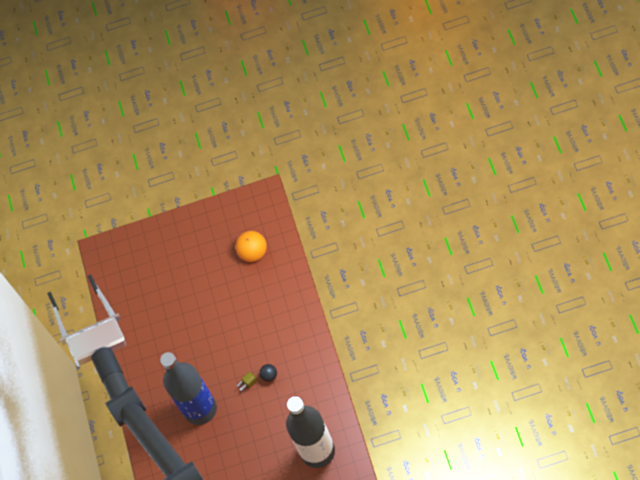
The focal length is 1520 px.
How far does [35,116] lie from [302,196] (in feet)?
2.90

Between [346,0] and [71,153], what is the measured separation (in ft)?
3.10

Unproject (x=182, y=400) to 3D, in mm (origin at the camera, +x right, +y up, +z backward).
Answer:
(-290, -339, -3204)

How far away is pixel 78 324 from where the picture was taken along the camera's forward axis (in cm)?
424.0

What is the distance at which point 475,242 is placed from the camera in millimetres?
4167

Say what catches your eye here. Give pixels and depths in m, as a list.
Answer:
- ball [268, 372]: 3.333 m

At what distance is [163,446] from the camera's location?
291.6cm

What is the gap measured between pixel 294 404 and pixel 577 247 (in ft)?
4.49

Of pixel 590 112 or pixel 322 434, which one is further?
pixel 590 112

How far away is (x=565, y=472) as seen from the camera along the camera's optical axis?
384.8 cm

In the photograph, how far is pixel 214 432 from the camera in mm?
3332

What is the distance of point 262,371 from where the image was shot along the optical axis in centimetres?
333.7

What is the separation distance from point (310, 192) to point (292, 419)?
1.34 meters

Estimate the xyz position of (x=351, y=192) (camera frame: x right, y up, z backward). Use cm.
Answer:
(8.9, 13.4, -429.3)

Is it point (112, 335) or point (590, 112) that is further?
point (590, 112)

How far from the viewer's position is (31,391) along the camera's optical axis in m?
3.56

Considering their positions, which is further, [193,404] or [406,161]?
[406,161]

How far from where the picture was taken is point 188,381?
3.17 metres
